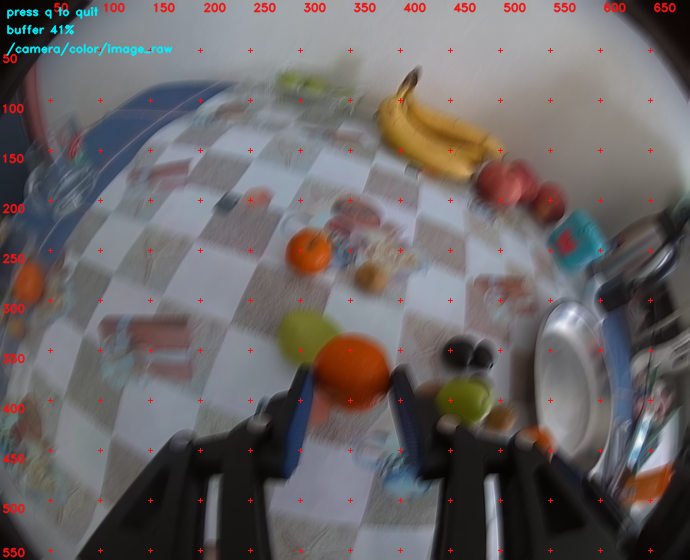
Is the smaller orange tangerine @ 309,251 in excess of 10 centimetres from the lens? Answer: Yep.
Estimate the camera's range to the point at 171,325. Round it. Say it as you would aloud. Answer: Seventeen centimetres.
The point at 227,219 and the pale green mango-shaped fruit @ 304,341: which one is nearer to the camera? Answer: The pale green mango-shaped fruit @ 304,341.
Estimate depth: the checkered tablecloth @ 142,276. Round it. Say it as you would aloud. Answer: Eighteen centimetres.
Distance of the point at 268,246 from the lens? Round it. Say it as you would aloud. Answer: Twenty-two centimetres.
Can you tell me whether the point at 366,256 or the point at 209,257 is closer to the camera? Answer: The point at 209,257.
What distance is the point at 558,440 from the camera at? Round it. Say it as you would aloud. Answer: Twenty-one centimetres.
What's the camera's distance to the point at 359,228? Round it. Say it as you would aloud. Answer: Twenty-five centimetres.
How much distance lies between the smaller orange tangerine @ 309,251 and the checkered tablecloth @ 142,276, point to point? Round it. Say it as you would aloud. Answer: Fifteen centimetres.
